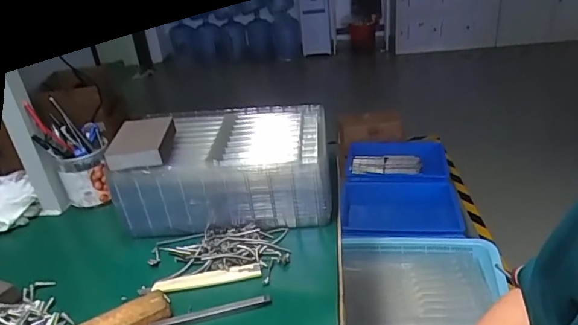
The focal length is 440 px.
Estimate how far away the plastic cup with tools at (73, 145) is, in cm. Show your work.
Edges: (51, 95), (77, 207)
True span: about 16.9 cm
Apparent span = sqrt((77 - 51)^2 + (207 - 95)^2) = 115 px
Depth = focal length * true span / apparent span = 440 * 16.9 / 115 = 64.7 cm
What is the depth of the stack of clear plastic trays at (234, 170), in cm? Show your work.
Edges: (109, 178), (328, 164)
True span: about 31.3 cm
Apparent span = sqrt((328 - 109)^2 + (178 - 164)^2) = 219 px
Depth = focal length * true span / apparent span = 440 * 31.3 / 219 = 62.9 cm
